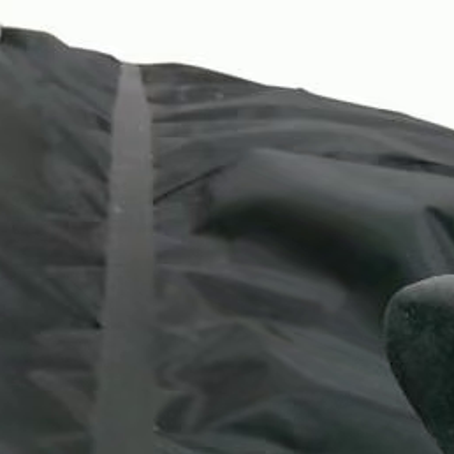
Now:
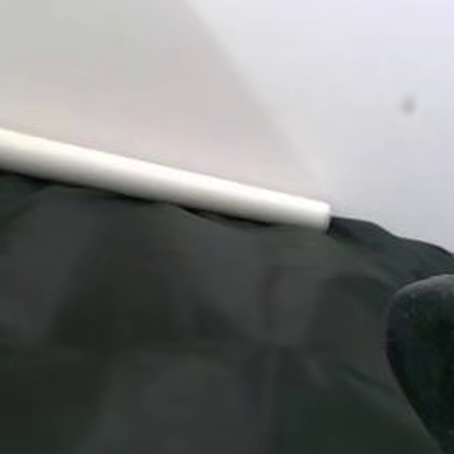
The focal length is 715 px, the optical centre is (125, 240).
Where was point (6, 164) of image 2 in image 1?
out of view
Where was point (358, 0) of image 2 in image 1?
out of view
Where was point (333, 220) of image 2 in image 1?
[5, 31]
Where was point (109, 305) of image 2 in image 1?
out of view
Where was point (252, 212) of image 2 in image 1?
out of view
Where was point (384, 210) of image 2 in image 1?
[56, 20]
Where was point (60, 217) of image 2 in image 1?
out of view
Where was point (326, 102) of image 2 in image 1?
out of view
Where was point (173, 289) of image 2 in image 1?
out of view
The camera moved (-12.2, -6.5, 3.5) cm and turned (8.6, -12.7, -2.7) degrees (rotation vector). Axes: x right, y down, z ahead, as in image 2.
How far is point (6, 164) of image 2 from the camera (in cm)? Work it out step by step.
Match in image 1: out of view, so can't triangulate
Depth ≈ 57.6 cm
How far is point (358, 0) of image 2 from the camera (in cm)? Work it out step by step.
Match in image 1: out of view, so can't triangulate
Depth ≈ 52.5 cm
